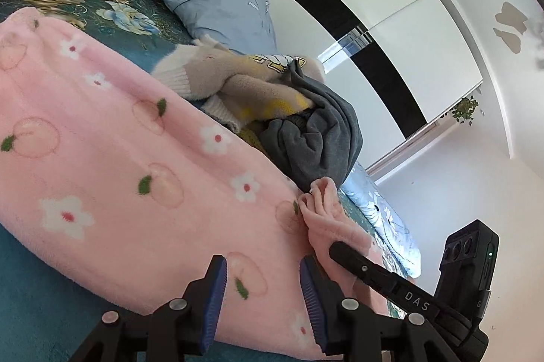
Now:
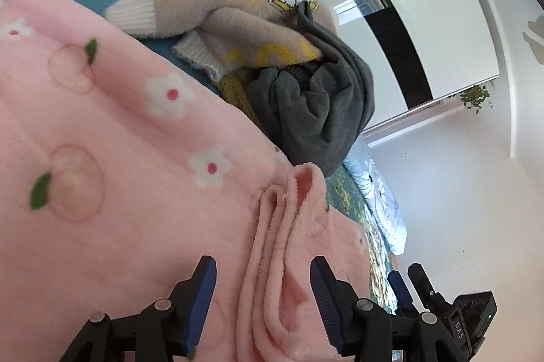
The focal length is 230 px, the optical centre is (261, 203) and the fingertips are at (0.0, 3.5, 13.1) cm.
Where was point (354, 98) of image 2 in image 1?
[342, 133]
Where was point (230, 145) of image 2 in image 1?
[257, 173]
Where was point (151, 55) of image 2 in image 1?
[199, 112]
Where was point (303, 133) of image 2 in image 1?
[306, 163]
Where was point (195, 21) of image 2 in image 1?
[217, 87]
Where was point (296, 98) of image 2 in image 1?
[298, 139]
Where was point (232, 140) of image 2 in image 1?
[258, 170]
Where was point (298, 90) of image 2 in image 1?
[299, 133]
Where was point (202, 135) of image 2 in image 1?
[238, 165]
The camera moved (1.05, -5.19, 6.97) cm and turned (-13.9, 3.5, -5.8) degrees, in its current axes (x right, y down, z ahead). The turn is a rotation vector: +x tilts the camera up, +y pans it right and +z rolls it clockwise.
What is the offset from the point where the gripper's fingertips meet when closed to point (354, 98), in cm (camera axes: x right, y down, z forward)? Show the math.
Same point in image 1: (342, 133)
Lens distortion: too large to triangulate
Estimated depth ≈ 25.3 cm
Right of the camera ≈ 11.9 cm
Down from the camera ≈ -13.4 cm
From the fingertips = (right, down, depth) − fingertips = (11.9, -13.4, 25.3) − (0.0, 3.5, 13.1) = (11.9, -16.9, 12.2) cm
Between the fingers? no
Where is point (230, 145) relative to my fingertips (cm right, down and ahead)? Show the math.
Same point in image 1: (257, 173)
Lens distortion: small
Without the rotation = (257, 173) rotated by (13.9, -3.5, 5.8) degrees = (248, 112)
Shift in y = 112 − 145 = -33 px
Pixels from centre = 112 − 203 = -91 px
Depth = (focal length × move down − pixels from centre × move ahead) / shift = (230 × (-5.19) − (-91) × 6.97) / (-33) = (-1193.7 − (-634.27)) / (-33) = -559.43 / (-33) = 17.0 cm
Right of the camera ≈ -2.3 cm
Down from the camera ≈ -4.5 cm
From the fingertips = (right, down, depth) − fingertips = (-2.3, -4.5, 17.0) − (0.0, 3.5, 13.1) = (-2.3, -8.0, 3.9) cm
Between the fingers? no
